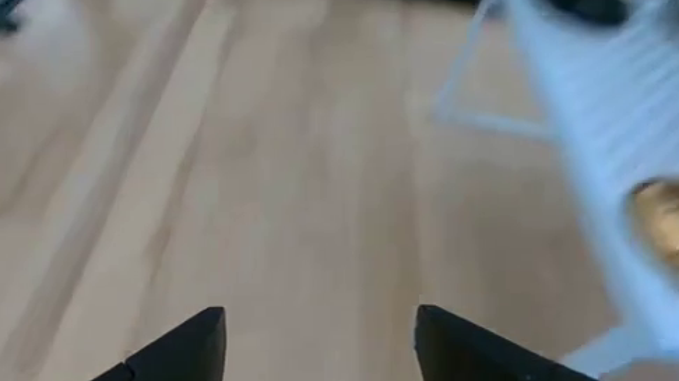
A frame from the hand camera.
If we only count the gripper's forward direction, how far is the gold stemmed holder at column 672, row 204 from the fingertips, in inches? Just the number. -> 3.6
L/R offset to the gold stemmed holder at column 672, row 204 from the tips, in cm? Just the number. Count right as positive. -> +16.1
